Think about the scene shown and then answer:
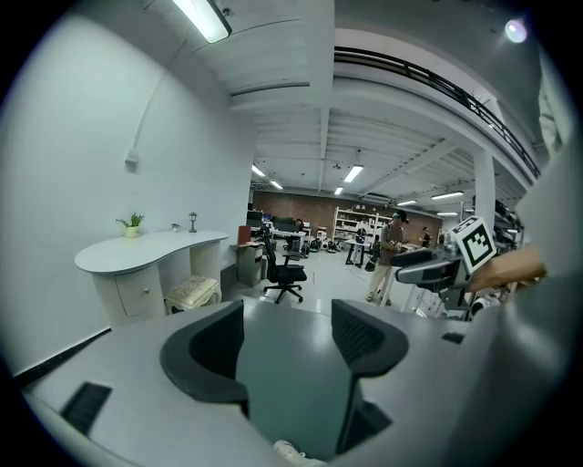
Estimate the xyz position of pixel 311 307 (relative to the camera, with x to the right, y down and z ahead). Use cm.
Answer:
(28.6, 114.0, 195.1)

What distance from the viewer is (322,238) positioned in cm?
552.3

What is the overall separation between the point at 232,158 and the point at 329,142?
197.8 cm

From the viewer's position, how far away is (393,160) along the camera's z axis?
2621 millimetres

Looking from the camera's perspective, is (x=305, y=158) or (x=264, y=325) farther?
(x=305, y=158)

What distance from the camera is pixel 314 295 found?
229.8 centimetres

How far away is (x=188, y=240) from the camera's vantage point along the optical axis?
87.3 centimetres

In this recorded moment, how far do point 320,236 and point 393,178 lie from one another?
3363mm

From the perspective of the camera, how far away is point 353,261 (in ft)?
14.436

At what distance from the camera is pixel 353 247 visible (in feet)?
14.777

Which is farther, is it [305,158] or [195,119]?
[305,158]

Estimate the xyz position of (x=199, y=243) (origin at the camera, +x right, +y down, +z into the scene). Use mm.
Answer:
(-669, 75, 877)

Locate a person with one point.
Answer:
[389, 254]

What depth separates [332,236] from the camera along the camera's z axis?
5459 mm

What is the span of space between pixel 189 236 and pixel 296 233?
3521 millimetres

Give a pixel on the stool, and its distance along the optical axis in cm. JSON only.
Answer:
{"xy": [192, 292], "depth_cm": 80.4}

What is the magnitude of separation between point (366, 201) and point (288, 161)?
361.5 cm

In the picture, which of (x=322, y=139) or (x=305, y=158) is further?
(x=305, y=158)

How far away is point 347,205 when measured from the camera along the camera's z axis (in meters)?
5.223
